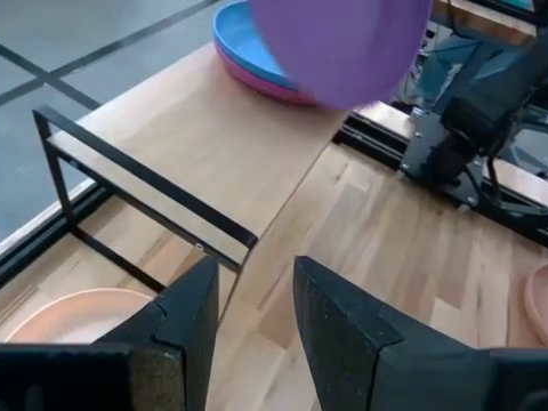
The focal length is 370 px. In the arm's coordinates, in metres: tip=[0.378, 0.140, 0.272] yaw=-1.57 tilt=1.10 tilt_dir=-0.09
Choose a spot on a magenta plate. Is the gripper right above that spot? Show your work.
Magenta plate: at (254, 78)
Spot straight below the gripper: below the image
Gap right in the image: about 0.033 m
Gap up in the image: about 0.301 m
Image right, in the arm's axes = (cos(yaw), sin(yaw)) = (cos(-1.57), sin(-1.57)) = (0.001, -1.000)
Image up, in the arm's axes = (-sin(yaw), cos(yaw)) = (1.000, 0.001)
Move = gap right * image right + gap up * image up = 0.033 * (0.001, -1.000) + 0.301 * (1.000, 0.001) = (0.301, -0.033) m
Target = tip + move = (0.378, 0.140) + (0.301, -0.033) = (0.679, 0.107) m
Distance to move = sqrt(0.301^2 + (-0.033)^2) = 0.303 m
Lined up (within 0.02 m)? 0.303 >= 0.02, so no
